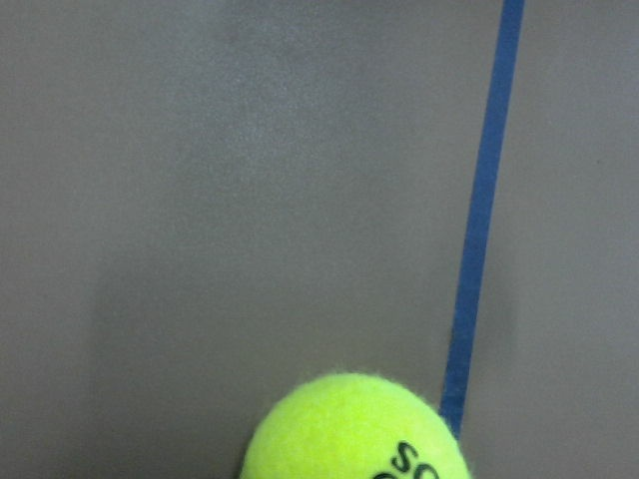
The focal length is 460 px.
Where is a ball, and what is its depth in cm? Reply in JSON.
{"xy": [346, 424], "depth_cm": 12.6}
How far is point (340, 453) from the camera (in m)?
0.120
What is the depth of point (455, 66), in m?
0.194
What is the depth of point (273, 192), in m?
0.174
